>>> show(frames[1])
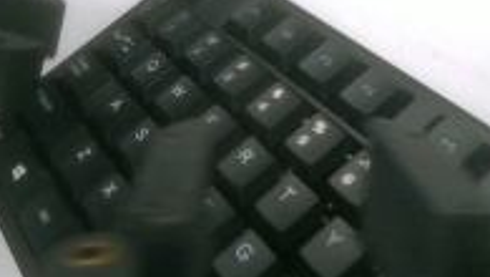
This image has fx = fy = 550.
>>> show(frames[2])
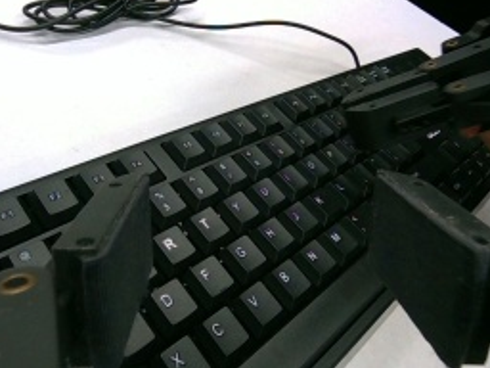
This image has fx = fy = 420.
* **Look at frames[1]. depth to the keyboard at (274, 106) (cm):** 16.9
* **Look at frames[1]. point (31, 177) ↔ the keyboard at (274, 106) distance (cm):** 8.6
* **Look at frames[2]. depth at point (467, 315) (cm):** 7.4
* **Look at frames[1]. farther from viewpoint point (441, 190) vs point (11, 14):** point (11, 14)
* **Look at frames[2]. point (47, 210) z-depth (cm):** 15.4
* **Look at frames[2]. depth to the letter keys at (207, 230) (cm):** 17.4
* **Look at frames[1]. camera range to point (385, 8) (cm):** 21.1
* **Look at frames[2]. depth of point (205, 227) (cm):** 17.5
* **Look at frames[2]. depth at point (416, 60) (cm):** 37.3
